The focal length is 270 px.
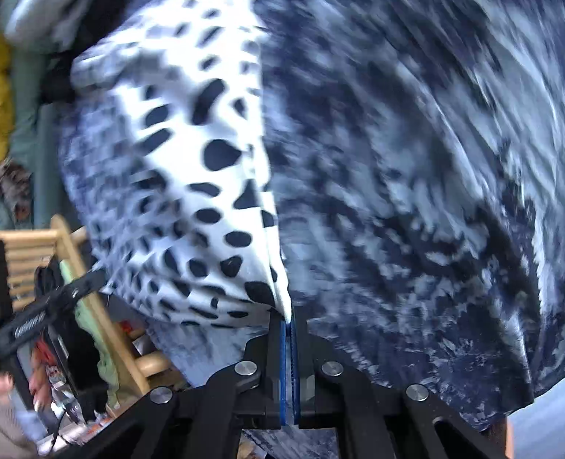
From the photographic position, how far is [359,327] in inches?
6.67

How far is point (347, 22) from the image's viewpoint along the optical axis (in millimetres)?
128

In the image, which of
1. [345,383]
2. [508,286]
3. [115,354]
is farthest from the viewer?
[115,354]

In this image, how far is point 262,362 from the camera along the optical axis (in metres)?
0.069

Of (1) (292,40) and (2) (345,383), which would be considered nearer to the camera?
(2) (345,383)

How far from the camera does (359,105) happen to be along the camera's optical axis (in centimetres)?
13.9

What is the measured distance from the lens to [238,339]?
221 millimetres

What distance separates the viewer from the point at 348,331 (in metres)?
0.174

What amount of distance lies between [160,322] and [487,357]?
0.316 metres

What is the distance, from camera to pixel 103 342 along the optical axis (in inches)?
12.45

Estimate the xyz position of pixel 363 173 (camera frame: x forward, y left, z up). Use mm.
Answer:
(148, -46, 32)

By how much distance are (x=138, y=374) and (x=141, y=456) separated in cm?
36.9

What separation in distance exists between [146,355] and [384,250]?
14.98 inches

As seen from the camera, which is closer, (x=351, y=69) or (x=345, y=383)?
(x=345, y=383)

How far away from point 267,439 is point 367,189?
0.930 feet

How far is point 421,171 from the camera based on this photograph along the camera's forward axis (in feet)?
0.431

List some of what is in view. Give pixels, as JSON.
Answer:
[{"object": "wooden bed rail", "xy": [107, 320]}]

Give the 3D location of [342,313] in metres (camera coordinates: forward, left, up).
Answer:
(0.174, -0.040, -0.056)
